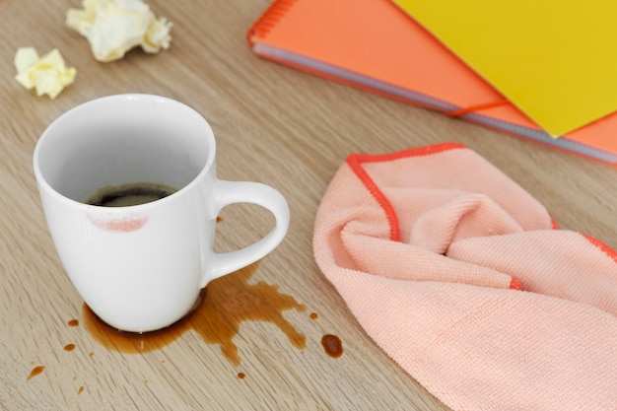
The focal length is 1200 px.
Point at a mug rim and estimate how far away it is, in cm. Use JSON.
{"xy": [102, 101], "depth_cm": 56.9}
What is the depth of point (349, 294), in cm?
60.0
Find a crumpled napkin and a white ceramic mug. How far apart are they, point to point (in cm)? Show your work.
Crumpled napkin: at (42, 71), depth ≈ 72.0 cm
White ceramic mug: at (146, 235), depth ≈ 53.4 cm
Offset across the image ≈ 12.8 cm
Depth offset = 72.0 − 53.4 = 18.6 cm
Straight-line distance = √(offset across the image² + depth offset²) = √(12.8² + 18.6²) = 22.6 cm
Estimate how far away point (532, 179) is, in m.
0.693
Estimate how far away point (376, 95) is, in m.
0.747
